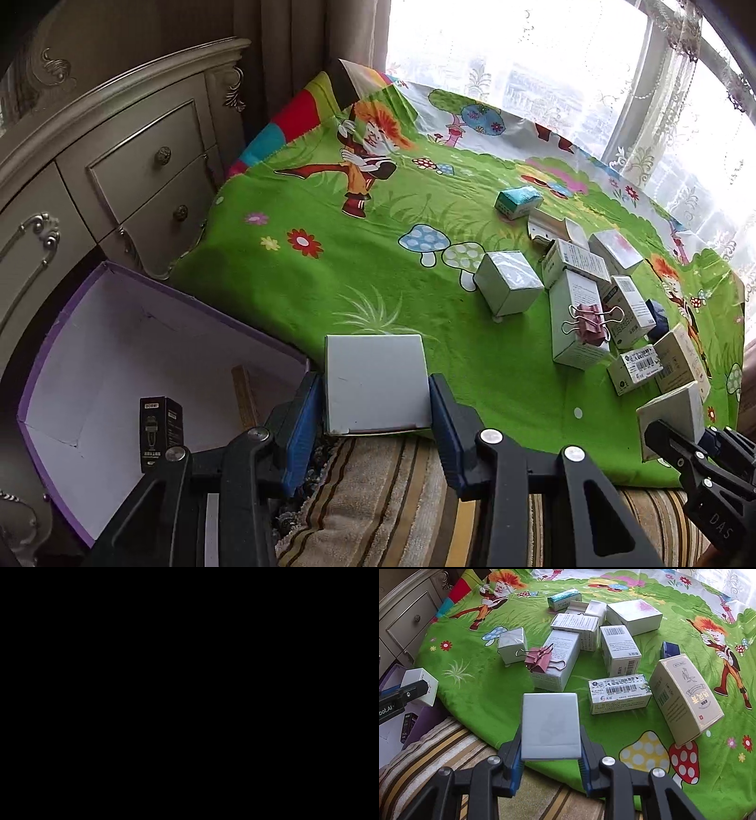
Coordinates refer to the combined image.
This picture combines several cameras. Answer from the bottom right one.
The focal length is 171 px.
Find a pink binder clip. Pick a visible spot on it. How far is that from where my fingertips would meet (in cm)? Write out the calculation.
Where the fingertips would meet: at (553, 730), depth ≈ 12.9 cm
Pink binder clip: at (540, 660), depth ≈ 19.0 cm
Ahead = object depth − fingertip depth = 19.0 − 12.9 = 6.1 cm
Right of the fingertips ≈ -1.4 cm
Down from the fingertips ≈ -6.3 cm
Straight-line distance = √(ahead² + right² + down²) = √(6.1² + (-1.4)² + (-6.3)²) = 8.9 cm
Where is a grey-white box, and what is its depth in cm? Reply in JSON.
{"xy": [551, 726], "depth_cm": 9.4}
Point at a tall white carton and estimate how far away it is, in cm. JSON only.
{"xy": [558, 657], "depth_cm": 21.0}
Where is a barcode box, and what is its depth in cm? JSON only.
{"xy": [620, 691], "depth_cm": 18.0}
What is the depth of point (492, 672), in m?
0.262
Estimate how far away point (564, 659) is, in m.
0.206
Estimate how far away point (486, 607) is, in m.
0.408
